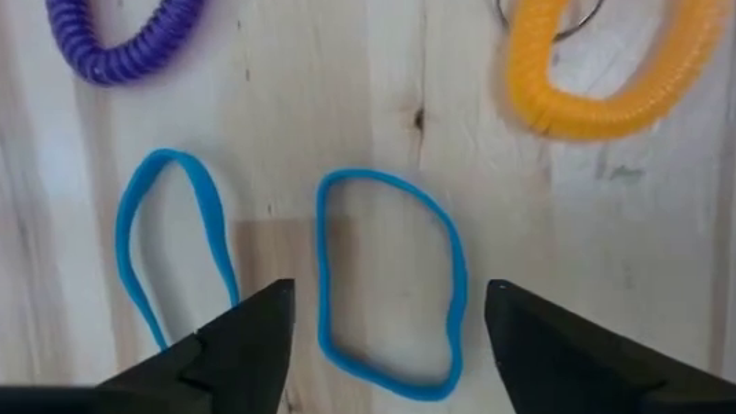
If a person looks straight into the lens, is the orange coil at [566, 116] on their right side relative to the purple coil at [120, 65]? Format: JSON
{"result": "no"}
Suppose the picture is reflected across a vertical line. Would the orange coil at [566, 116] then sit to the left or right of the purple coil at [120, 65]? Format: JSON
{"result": "left"}
